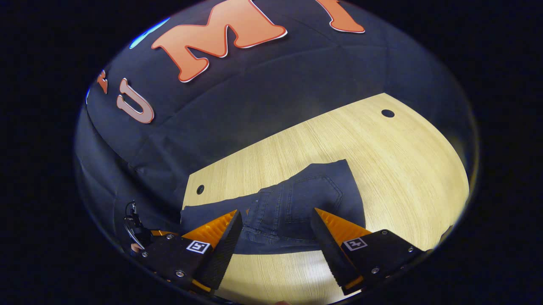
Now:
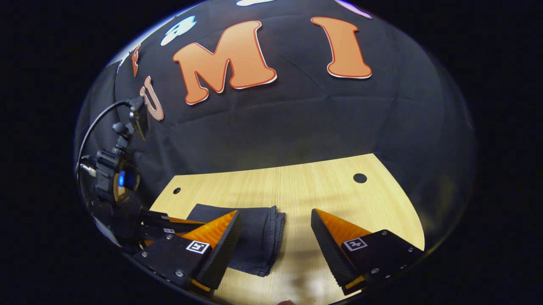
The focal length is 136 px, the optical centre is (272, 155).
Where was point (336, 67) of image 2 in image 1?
[336, 24]
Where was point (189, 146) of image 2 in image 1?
[197, 133]
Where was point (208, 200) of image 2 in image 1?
[245, 183]
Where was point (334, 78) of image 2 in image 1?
[338, 32]
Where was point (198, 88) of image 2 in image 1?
[194, 60]
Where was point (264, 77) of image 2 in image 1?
[274, 33]
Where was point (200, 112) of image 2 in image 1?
[201, 86]
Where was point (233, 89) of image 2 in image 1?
[240, 49]
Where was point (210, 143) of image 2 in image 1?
[223, 119]
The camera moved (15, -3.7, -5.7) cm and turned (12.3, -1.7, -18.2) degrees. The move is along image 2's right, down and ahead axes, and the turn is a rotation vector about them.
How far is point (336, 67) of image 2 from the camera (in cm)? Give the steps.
In image 1: (336, 24)
Lens distortion: too large to triangulate
Depth ≈ 30.8 cm
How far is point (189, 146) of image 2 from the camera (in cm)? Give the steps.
In image 1: (197, 133)
Lens distortion: too large to triangulate
Depth ≈ 59.5 cm
